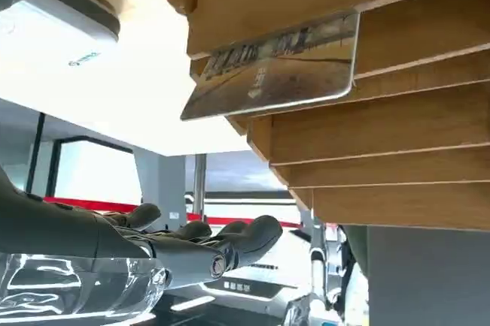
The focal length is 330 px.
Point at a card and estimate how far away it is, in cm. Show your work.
Location: (275, 67)
Edge pixels: (199, 81), (356, 52)
Size in pixels = sqrt((356 - 199)**2 + (81 - 52)**2) = 160 px
Physical size ~ 5.3 cm
Depth = focal length * physical size / size in pixels = 330 * 5.3 / 160 = 10.9 cm
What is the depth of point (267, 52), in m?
0.108
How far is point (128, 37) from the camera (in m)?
0.263
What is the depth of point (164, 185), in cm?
147.1
